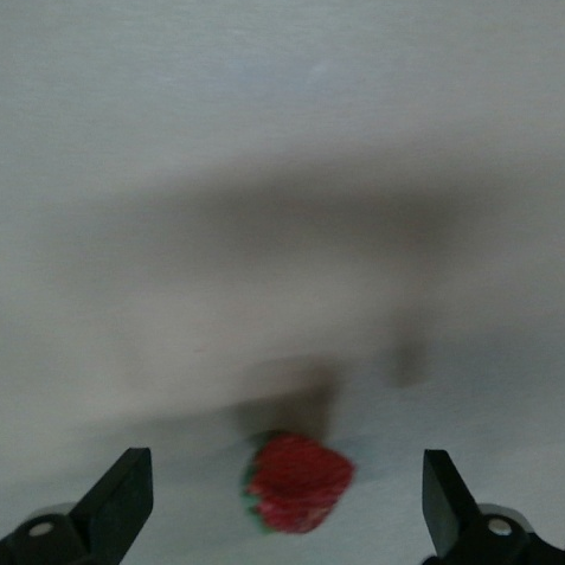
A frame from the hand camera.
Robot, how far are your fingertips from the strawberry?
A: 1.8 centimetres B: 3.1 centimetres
A: 1.8 centimetres
